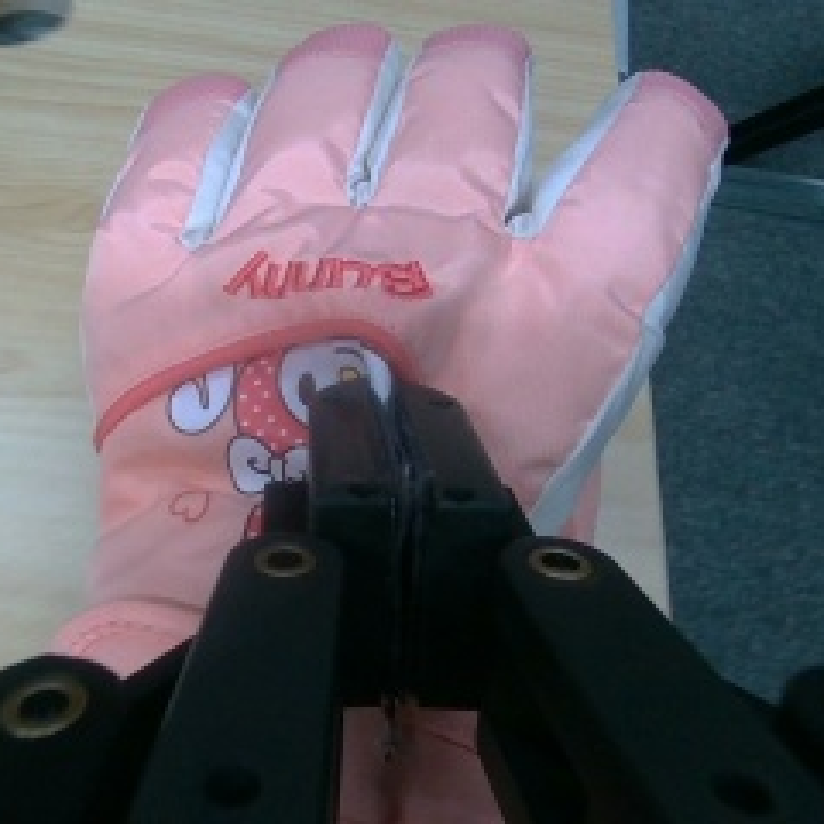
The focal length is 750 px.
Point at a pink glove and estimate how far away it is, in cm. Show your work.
Pixel: (338, 242)
Opposite edges: (83, 330), (644, 378)
Size in the image = √((644 - 83)² + (378 - 330)²) = 563 px
Physical size ≈ 9.4 cm
Distance = focal length × physical size / size in the image = 750 × 9.4 / 563 = 12.5 cm
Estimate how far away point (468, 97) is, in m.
0.152
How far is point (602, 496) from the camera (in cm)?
21.0
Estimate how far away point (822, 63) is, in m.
1.282
